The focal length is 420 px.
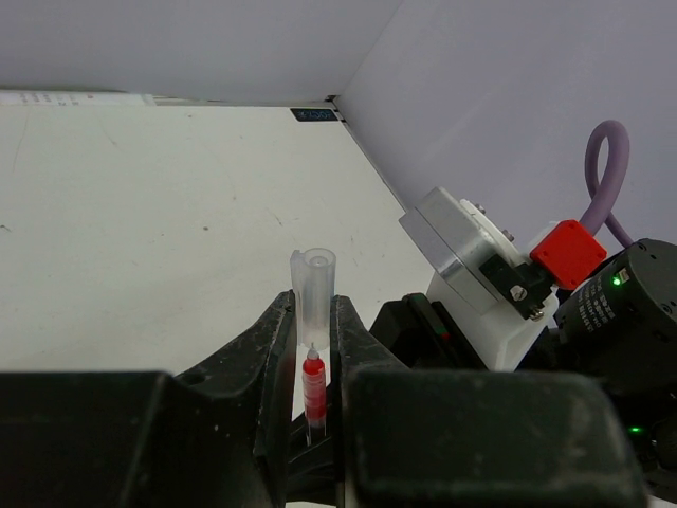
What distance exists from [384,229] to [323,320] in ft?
1.917

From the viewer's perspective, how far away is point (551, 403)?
33 mm

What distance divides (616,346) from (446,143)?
628mm

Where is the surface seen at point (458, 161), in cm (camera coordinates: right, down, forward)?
(23.0, -17.4, 74.5)

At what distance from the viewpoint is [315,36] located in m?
0.712

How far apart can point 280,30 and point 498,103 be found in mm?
372

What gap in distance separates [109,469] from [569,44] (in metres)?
0.737

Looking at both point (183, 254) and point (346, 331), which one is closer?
point (346, 331)

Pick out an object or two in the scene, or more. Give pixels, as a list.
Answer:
- short clear tubular cap (314, 280)

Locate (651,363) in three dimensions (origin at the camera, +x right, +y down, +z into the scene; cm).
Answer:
(13.8, 4.5, 17.7)

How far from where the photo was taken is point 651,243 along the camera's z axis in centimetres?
18.9

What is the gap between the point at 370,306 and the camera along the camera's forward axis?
60.7 cm

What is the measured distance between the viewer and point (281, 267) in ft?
1.842

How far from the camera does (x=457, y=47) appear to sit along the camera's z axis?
699mm

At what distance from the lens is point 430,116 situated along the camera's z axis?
0.765 metres

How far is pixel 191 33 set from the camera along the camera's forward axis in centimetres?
58.1

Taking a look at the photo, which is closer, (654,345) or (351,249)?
(654,345)

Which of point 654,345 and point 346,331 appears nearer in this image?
point 346,331
